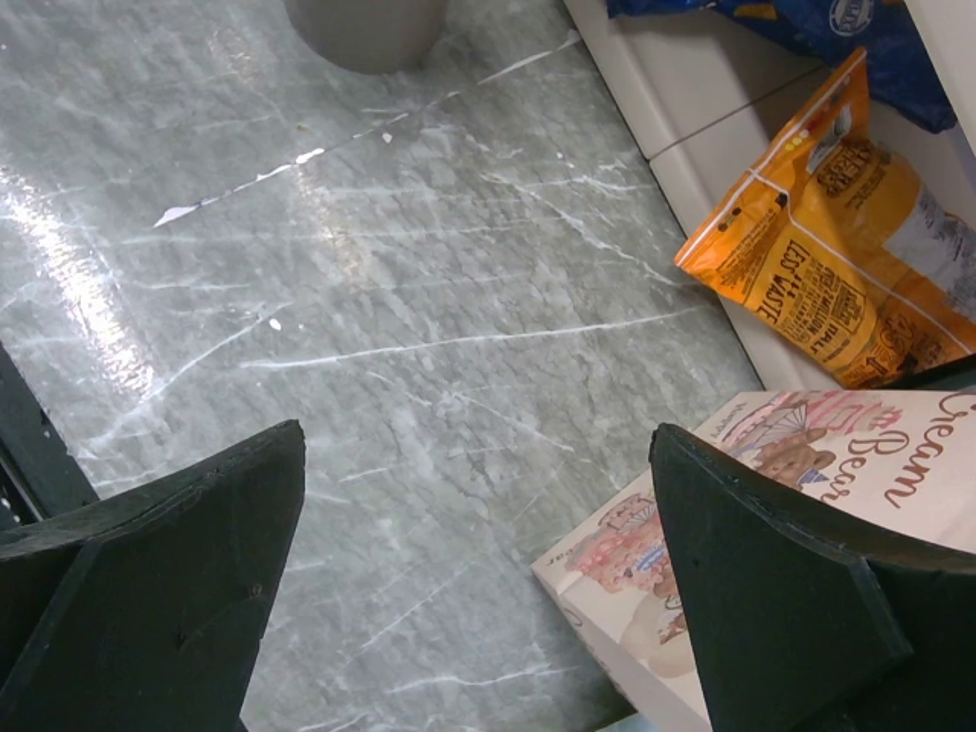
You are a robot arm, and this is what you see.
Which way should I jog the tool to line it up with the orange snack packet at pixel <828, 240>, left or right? Right.
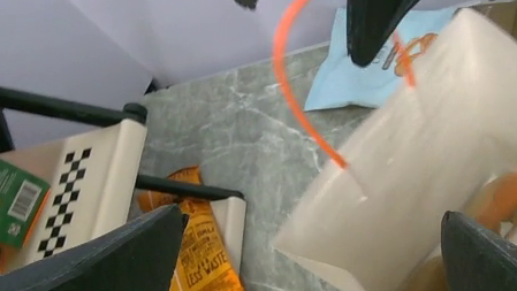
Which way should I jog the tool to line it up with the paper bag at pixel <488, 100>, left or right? Right.
